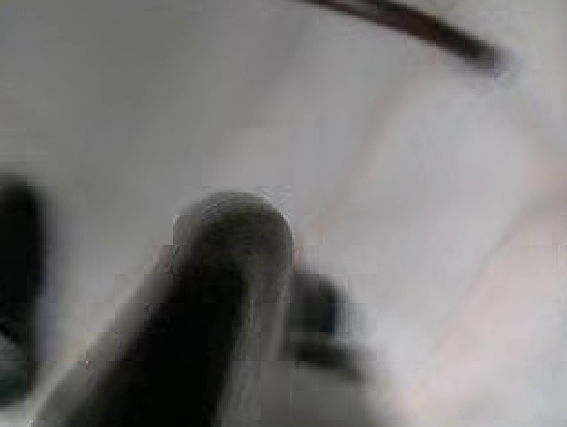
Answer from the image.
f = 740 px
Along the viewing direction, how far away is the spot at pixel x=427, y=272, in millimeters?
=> Its depth is about 634 mm.
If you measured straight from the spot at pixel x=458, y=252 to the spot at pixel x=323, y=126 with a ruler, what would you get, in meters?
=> 0.161 m or so.
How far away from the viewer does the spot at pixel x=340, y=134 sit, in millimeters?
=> Estimated at 637 mm.
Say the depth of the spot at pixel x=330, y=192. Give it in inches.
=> About 25.2 in.
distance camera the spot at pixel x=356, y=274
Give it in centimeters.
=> Around 64.0 cm.
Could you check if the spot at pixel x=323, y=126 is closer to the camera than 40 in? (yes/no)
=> yes
